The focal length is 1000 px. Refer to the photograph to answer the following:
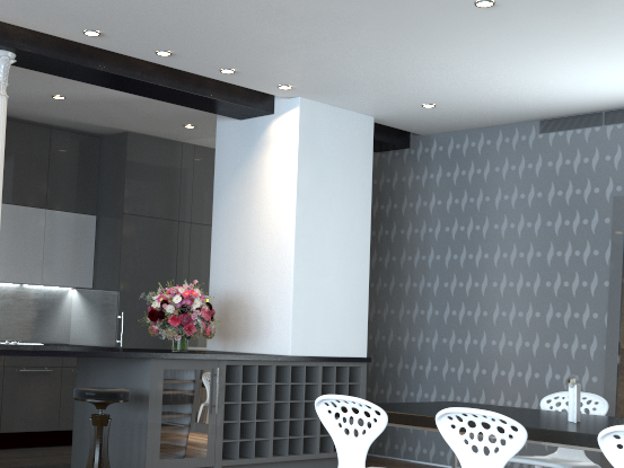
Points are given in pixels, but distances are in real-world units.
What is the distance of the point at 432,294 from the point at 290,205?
192 cm

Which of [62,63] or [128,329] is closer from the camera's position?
[62,63]

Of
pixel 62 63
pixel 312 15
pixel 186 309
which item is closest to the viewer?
pixel 312 15

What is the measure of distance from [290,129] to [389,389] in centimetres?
281

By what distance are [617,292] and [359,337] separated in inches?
80.7

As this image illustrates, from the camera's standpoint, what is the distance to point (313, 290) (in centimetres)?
805

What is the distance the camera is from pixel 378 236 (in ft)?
31.8

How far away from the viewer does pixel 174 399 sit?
7.00 metres

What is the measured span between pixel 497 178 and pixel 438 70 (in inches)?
77.4

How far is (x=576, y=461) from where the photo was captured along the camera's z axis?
6.03 metres

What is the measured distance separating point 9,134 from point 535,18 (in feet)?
16.8

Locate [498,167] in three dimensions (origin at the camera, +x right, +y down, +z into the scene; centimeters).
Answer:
(160, -58, 888)

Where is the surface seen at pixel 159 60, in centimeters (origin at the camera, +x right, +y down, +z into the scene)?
(-108, -123, 703)

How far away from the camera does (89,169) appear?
31.8ft

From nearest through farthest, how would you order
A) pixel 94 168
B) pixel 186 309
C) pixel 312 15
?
1. pixel 312 15
2. pixel 186 309
3. pixel 94 168

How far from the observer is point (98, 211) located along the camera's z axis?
9742 mm

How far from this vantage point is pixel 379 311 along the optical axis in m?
9.59

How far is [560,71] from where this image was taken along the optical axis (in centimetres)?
713

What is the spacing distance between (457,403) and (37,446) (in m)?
4.22

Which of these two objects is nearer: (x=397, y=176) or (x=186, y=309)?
(x=186, y=309)

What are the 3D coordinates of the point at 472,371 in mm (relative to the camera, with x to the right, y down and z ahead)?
(1380, 1195, 8845)

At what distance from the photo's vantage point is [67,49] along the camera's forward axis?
673 centimetres
